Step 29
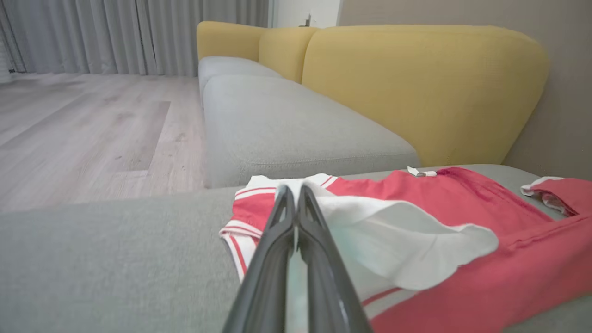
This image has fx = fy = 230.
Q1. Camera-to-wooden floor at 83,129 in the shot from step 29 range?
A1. 1.26m.

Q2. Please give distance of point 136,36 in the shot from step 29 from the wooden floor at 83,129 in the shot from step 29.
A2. 2.06m.

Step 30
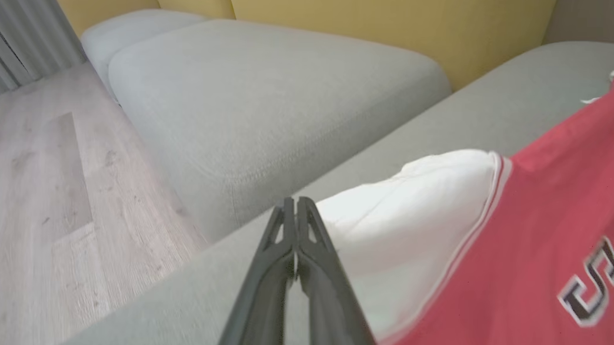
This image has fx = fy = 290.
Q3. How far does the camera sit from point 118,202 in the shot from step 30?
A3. 0.92m.

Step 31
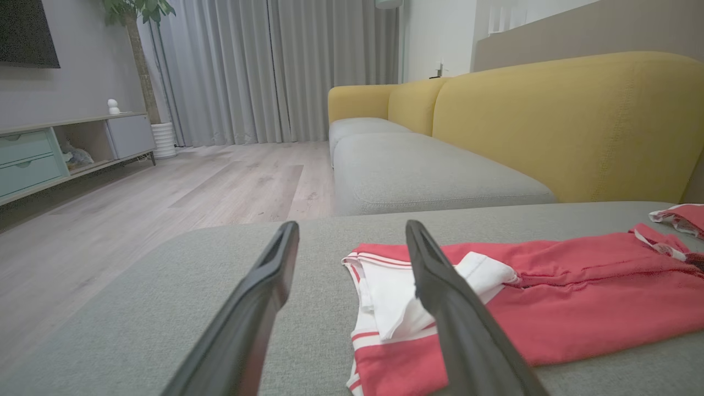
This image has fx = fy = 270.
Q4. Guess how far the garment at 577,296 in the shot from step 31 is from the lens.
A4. 0.24m.

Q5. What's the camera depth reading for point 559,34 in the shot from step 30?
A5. 0.70m.

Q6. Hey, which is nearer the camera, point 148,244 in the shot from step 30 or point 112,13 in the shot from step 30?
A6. Point 148,244 in the shot from step 30.

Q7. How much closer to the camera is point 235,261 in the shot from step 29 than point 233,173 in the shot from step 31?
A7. 1.99m.

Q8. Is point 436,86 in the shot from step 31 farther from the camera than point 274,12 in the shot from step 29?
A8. No.

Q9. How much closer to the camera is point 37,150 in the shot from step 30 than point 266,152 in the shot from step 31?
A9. 1.71m.

